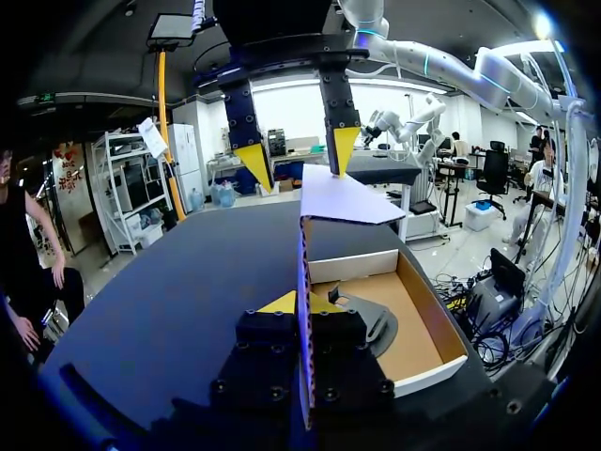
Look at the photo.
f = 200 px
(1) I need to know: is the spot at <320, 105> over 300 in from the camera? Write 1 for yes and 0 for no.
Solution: 0
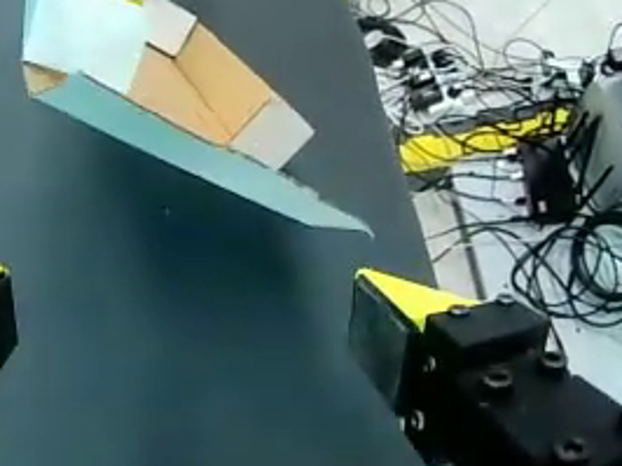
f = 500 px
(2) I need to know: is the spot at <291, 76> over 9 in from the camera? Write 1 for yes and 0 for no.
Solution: 1
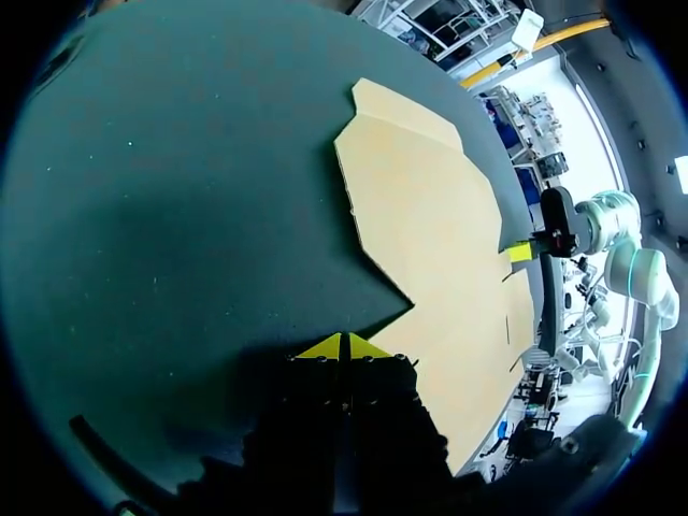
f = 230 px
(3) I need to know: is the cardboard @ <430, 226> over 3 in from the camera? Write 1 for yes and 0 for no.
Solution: 1
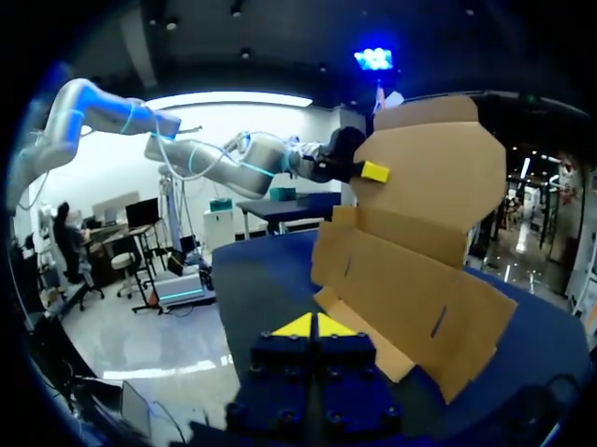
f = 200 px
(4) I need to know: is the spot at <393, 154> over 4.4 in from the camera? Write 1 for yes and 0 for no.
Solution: 1
